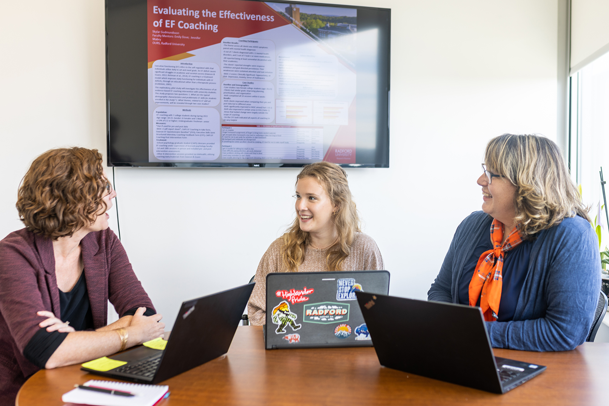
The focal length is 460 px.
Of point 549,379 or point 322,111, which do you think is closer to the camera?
point 549,379

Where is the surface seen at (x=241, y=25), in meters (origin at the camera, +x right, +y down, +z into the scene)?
(-0.35, -0.99, 2.59)

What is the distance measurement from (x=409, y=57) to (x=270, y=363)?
2167 mm

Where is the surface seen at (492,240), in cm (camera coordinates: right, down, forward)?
(72, 14, 176)

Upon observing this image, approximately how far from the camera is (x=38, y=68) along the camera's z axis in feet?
8.01

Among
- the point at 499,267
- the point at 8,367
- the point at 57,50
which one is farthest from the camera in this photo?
the point at 57,50

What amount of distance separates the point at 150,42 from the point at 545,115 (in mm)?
2408

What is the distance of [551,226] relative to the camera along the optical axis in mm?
1562

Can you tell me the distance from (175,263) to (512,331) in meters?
1.85

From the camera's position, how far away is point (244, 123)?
2.63 metres

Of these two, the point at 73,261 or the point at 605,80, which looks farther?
the point at 605,80

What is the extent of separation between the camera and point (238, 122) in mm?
2620

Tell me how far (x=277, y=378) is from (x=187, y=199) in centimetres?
163

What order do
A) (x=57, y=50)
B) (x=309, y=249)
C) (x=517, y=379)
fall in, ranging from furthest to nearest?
(x=57, y=50)
(x=309, y=249)
(x=517, y=379)

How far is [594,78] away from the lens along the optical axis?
2753 millimetres

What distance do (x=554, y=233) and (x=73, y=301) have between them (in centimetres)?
165

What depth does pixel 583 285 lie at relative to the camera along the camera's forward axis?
4.75 ft

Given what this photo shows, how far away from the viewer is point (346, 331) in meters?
1.38

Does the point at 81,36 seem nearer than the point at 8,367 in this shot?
No

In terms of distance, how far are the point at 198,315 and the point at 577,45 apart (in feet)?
9.12

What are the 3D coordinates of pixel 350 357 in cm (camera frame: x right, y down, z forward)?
(13, 44, 131)

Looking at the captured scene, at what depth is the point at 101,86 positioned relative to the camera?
250 cm

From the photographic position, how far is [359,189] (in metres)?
2.82
